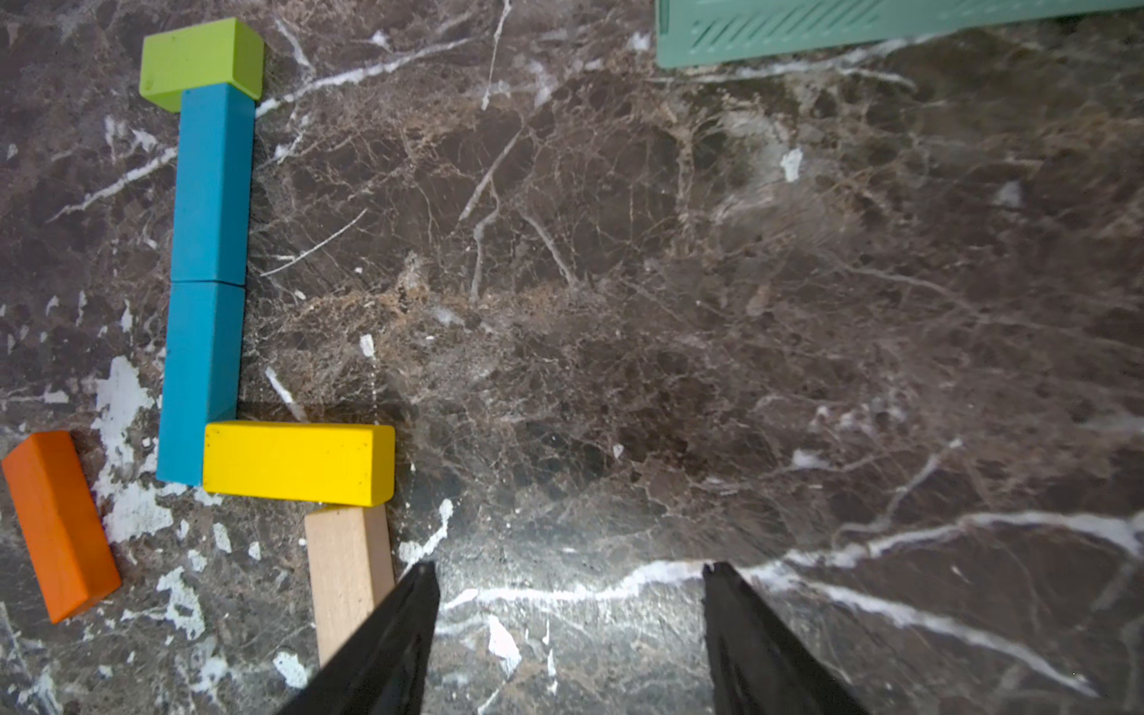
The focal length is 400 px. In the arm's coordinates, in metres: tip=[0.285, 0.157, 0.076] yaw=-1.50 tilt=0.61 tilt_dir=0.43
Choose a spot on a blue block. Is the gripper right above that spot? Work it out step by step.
Blue block: at (216, 123)
Where the gripper would land: (608, 514)
Gap right in the picture ~ -0.183 m
Gap up in the picture ~ 0.161 m
Picture right, in the arm's axes = (cos(yaw), sin(yaw)) = (cos(-1.50), sin(-1.50)) = (0.071, -0.997)
Picture up, in the arm's axes = (-sin(yaw), cos(yaw)) = (0.997, 0.071)
Move = gap right * picture right + gap up * picture up = -0.183 * (0.071, -0.997) + 0.161 * (0.997, 0.071) = (0.148, 0.194) m
Target = tip + move = (0.285, 0.157) + (0.148, 0.194) = (0.433, 0.351) m
Length of the move = sqrt(0.148**2 + 0.194**2) = 0.244 m
Lined up (within 0.02 m)? 0.244 >= 0.02, so no
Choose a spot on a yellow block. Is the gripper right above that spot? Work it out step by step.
Yellow block: at (271, 460)
Where the gripper would land: (608, 514)
Gap right in the picture ~ -0.145 m
Gap up in the picture ~ 0.015 m
Picture right, in the arm's axes = (cos(yaw), sin(yaw)) = (cos(-1.50), sin(-1.50)) = (0.071, -0.997)
Picture up, in the arm's axes = (-sin(yaw), cos(yaw)) = (0.997, 0.071)
Move = gap right * picture right + gap up * picture up = -0.145 * (0.071, -0.997) + 0.015 * (0.997, 0.071) = (0.005, 0.146) m
Target = tip + move = (0.285, 0.157) + (0.005, 0.146) = (0.290, 0.303) m
Length of the move = sqrt(0.005**2 + 0.146**2) = 0.146 m
Lined up (within 0.02 m)? 0.146 >= 0.02, so no
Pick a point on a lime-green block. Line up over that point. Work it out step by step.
Lime-green block: at (212, 53)
Where the gripper would land: (608, 514)
Gap right in the picture ~ -0.188 m
Gap up in the picture ~ 0.194 m
Picture right, in the arm's axes = (cos(yaw), sin(yaw)) = (cos(-1.50), sin(-1.50)) = (0.071, -0.997)
Picture up, in the arm's axes = (-sin(yaw), cos(yaw)) = (0.997, 0.071)
Move = gap right * picture right + gap up * picture up = -0.188 * (0.071, -0.997) + 0.194 * (0.997, 0.071) = (0.180, 0.201) m
Target = tip + move = (0.285, 0.157) + (0.180, 0.201) = (0.465, 0.358) m
Length of the move = sqrt(0.180**2 + 0.201**2) = 0.270 m
Lined up before moving (within 0.02 m)? 0.270 >= 0.02, so no
